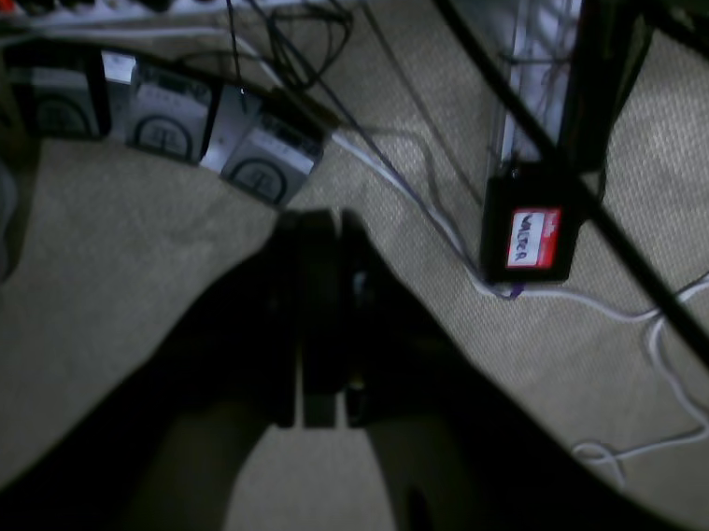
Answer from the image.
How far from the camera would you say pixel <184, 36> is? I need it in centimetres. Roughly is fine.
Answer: I'd estimate 56 cm.
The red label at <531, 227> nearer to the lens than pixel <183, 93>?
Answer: no
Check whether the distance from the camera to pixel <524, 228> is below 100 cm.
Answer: yes
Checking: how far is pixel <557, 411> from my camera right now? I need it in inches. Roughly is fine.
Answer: 35 in, roughly.
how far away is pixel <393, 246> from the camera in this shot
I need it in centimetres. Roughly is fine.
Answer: 73 cm.
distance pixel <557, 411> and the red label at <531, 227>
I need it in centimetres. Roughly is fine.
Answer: Looks like 41 cm.
